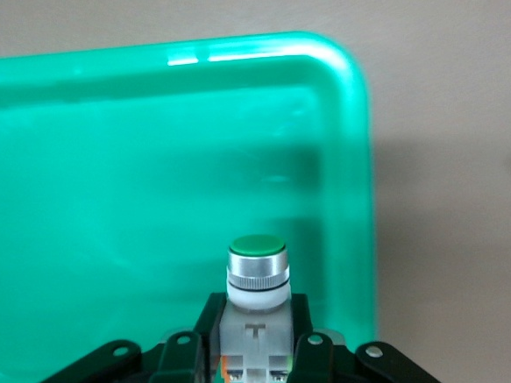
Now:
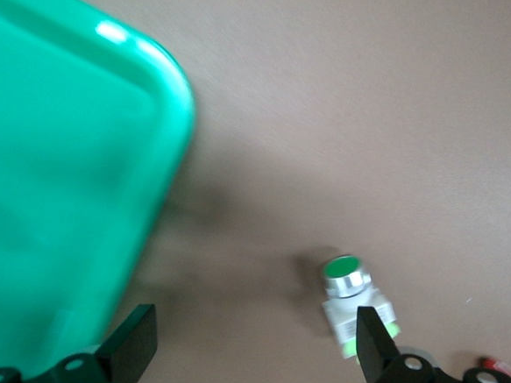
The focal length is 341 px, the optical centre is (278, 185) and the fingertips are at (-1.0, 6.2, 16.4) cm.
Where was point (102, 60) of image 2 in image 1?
[259, 80]
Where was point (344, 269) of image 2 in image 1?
out of view
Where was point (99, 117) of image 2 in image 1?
[276, 129]
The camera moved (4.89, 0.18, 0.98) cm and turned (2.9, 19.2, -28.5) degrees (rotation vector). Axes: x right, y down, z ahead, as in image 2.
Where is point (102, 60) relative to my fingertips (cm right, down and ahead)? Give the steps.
Match in image 1: (259, 80)
Lens distortion: small
Without the rotation = (259, 80) rotated by (-2.9, -19.2, 28.5) degrees = (196, 69)
Parallax in x = 196 − 102 = 94 px
Pixels from centre = 196 − 278 = -82 px
Depth = (focal length × move right − pixels from centre × move ahead) / parallax = (341 × 4.89 − (-82) × 0.98) / 94 = (1667.49 − (-80.36)) / 94 = 1747.85 / 94 = 18.6 cm
Right of the camera ≈ -9.8 cm
Down from the camera ≈ -6.9 cm
From the fingertips = (right, down, depth) − fingertips = (-9.8, -6.9, 18.6) − (-1.0, 6.2, 16.4) = (-8.8, -13.1, 2.2) cm
Between the fingers? no
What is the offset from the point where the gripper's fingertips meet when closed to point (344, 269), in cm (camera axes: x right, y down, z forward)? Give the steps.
Match in image 1: out of view, so can't triangulate
Depth ≈ 22.0 cm
Right of the camera = (x − centre x) × depth / focal length = (344 − 278) × 22.0 / 341 = 4.3 cm
Down from the camera = (y − centre y) × depth / focal length = (269 − 185) × 22.0 / 341 = 5.4 cm
From the fingertips = (right, down, depth) − fingertips = (4.3, 5.4, 22.0) − (-1.0, 6.2, 16.4) = (5.3, -0.8, 5.6) cm
Between the fingers? no
